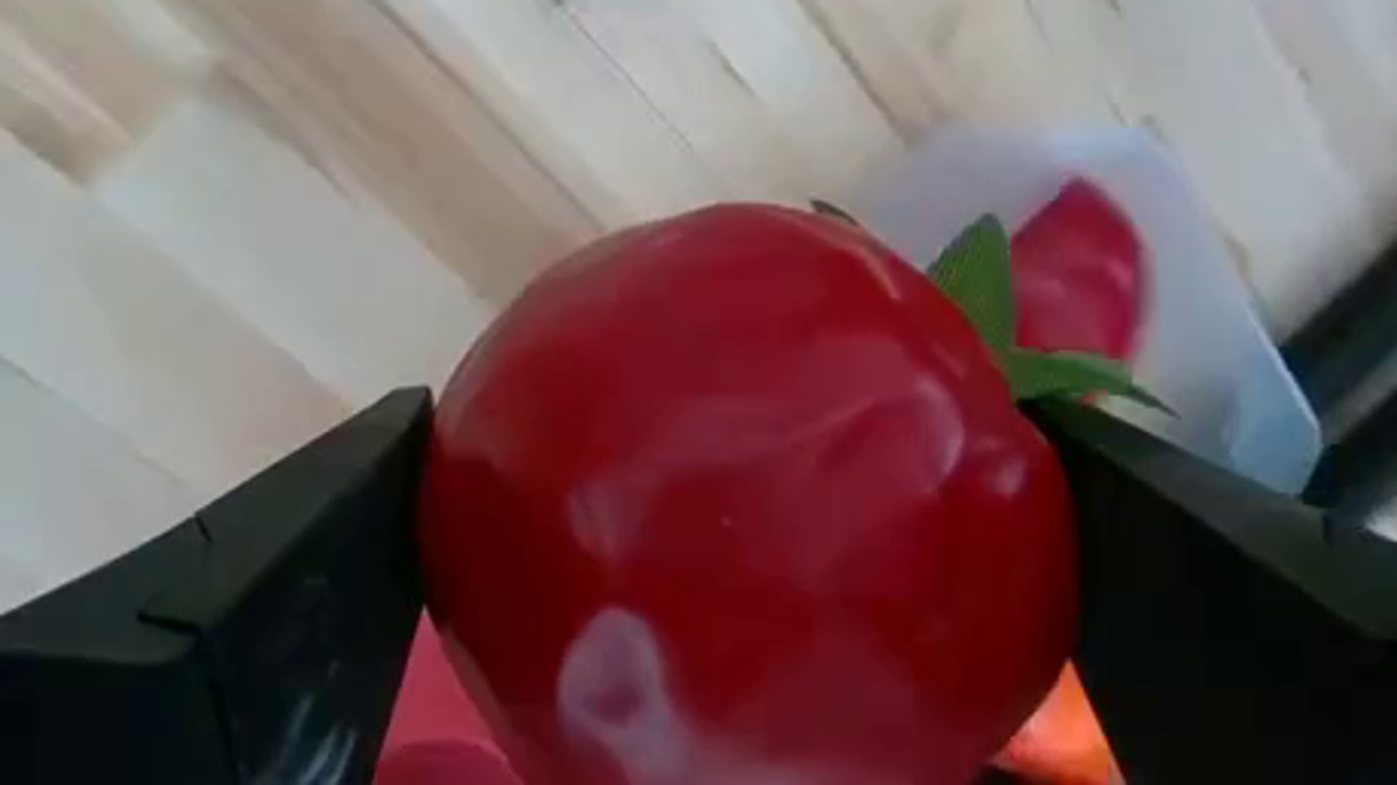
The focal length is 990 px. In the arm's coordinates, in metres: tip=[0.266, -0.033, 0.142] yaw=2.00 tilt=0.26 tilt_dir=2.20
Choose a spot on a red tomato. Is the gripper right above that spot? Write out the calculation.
Red tomato: pixel (747, 518)
Spot straight below the gripper: (727, 435)
Offset right in the picture ≈ -0.009 m, after correcting for the viewing angle (in raw pixels, the point is right of the landing spot)
Offset up in the picture ≈ 0.009 m, after correcting for the viewing angle (in raw pixels, the point is below the landing spot)
Picture right, in the arm's axes = (cos(yaw), sin(yaw)) = (cos(2.00), sin(2.00)) = (-0.416, 0.909)
Picture up, in the arm's axes = (-sin(yaw), cos(yaw)) = (-0.909, -0.416)
Move = offset right · picture right + offset up · picture up = -0.009 · (-0.416, 0.909) + 0.009 · (-0.909, -0.416) = (-0.004, -0.012) m
Goal = tip + move = (0.266, -0.033) + (-0.004, -0.012) = (0.262, -0.045) m
Distance to move = √((-0.004)² + (-0.012)²) = 0.013 m
Lined up (within 0.02 m)? 0.013 < 0.02, so yes
